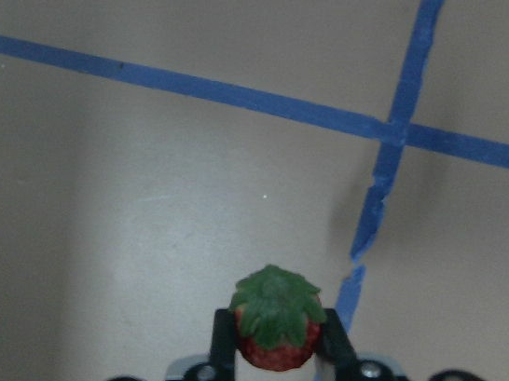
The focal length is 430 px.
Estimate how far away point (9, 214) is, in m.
0.254
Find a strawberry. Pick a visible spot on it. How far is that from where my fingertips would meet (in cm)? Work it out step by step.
Where the fingertips would meet: at (275, 335), depth ≈ 16.0 cm
Strawberry: at (275, 305), depth ≈ 13.5 cm
Ahead = object depth - fingertip depth = 13.5 - 16.0 = -2.5 cm
Right of the fingertips ≈ -0.2 cm
Down from the fingertips ≈ -1.9 cm
Straight-line distance = sqrt(ahead^2 + right^2 + down^2) = sqrt((-2.5)^2 + (-0.2)^2 + (-1.9)^2) = 3.1 cm
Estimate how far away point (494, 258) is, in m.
0.188
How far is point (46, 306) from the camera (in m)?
0.256
